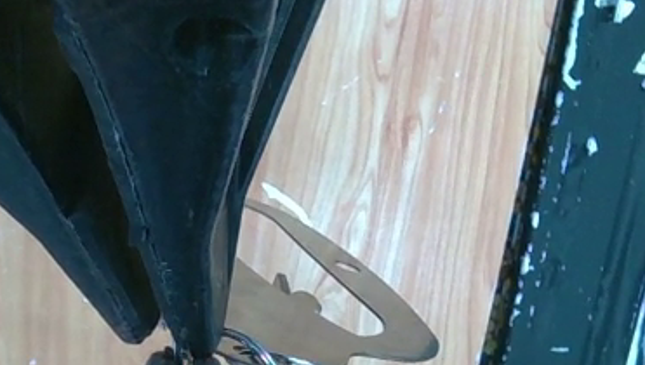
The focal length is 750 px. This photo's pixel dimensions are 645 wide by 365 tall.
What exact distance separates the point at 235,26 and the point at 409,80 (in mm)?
321

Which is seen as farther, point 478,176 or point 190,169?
point 478,176

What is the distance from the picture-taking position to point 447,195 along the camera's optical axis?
391 mm

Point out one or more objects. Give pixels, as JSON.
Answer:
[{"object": "keyring", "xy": [338, 311]}]

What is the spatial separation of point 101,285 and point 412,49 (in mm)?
289

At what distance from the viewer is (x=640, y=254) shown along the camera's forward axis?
40.5cm

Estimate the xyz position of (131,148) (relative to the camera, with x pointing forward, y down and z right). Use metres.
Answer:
(0.081, -0.004, -0.021)

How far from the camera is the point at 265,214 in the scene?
0.379m

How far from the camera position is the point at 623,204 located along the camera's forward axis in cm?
40.0

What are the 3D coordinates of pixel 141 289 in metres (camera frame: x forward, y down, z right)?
(0.118, 0.017, -0.029)

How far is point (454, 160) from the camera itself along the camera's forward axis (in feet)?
1.275

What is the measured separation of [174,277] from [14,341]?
316 mm

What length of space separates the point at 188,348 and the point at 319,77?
261 millimetres

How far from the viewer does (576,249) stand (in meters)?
0.402

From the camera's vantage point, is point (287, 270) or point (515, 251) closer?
point (287, 270)

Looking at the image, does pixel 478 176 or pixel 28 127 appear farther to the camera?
pixel 478 176

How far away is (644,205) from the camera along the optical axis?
0.401 metres

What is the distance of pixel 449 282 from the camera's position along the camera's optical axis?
0.398m
